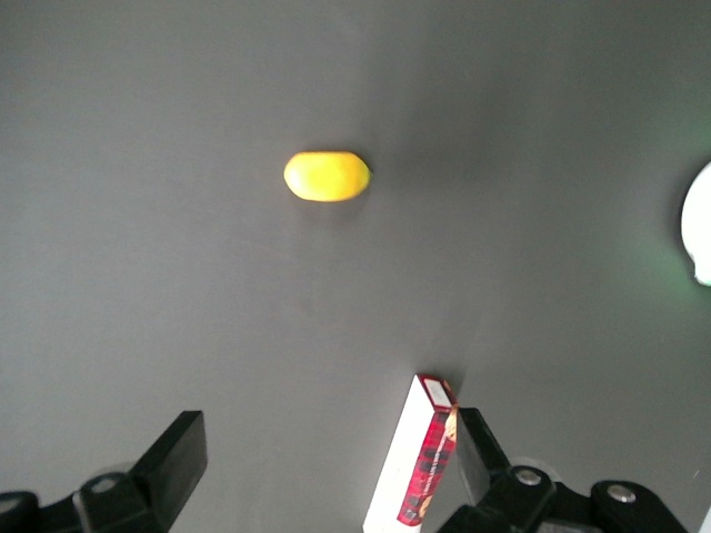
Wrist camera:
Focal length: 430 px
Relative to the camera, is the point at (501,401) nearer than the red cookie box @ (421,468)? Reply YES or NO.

NO

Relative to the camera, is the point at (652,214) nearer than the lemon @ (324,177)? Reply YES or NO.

NO

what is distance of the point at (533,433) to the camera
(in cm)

I'd estimate 60.4 centimetres.

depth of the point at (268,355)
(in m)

Its depth is about 0.517 metres.

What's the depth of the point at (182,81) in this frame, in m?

The camera is 0.419 metres from the point at (182,81).

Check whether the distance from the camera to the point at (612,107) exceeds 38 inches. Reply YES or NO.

NO

